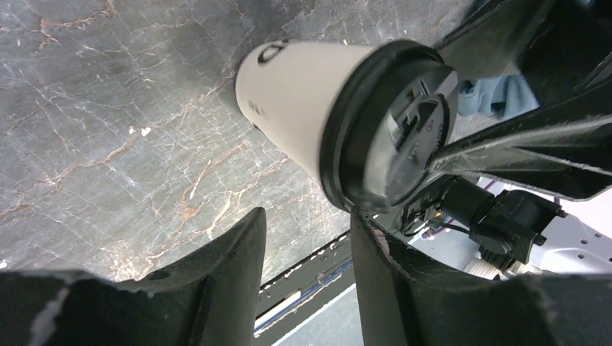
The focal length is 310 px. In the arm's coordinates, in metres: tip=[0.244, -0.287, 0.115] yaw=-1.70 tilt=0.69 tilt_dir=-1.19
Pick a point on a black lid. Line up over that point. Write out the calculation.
Black lid: at (394, 109)
Going straight down, the gripper lands at: (219, 135)
Gap right in the picture ≈ 0.031 m
Gap up in the picture ≈ 0.050 m
Picture right, in the arm's axes = (cos(yaw), sin(yaw)) = (cos(-1.70), sin(-1.70)) = (-0.129, -0.992)
Picture up, in the arm's axes = (-sin(yaw), cos(yaw)) = (0.992, -0.129)
Move = gap right × picture right + gap up × picture up = 0.031 × (-0.129, -0.992) + 0.050 × (0.992, -0.129) = (0.046, -0.037) m
Target = tip + move = (0.244, -0.287) + (0.046, -0.037) = (0.290, -0.324) m
Distance to move = √(0.046² + (-0.037)²) = 0.059 m
Lined up before the move (within 0.02 m)? 0.059 ≥ 0.02, so no
